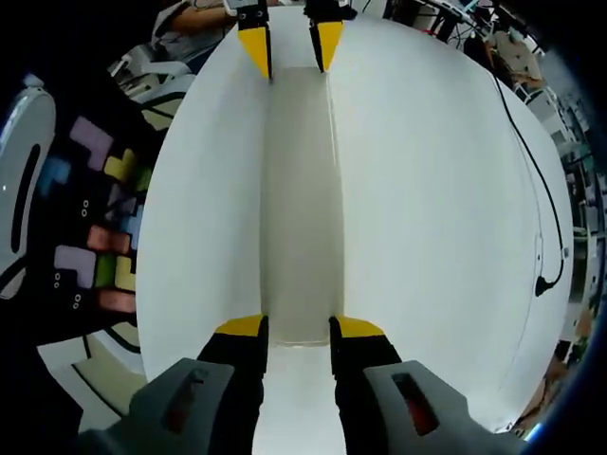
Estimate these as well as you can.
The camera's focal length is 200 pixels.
Prompt: So how far away from us is the case at (298, 199) in this picture, in inches?
Response: 5.0 inches

Prompt: Guess how far point (295, 320) is from the lens. Give it in inches.
Response: 4.7 inches

Prompt: Measure the straight-line distance from the case at (298, 199) to point (363, 135). Give it in inches.
Response: 4.0 inches

Prompt: Which of these two is further from the camera: point (363, 135), point (324, 352)?
Response: Point (363, 135)

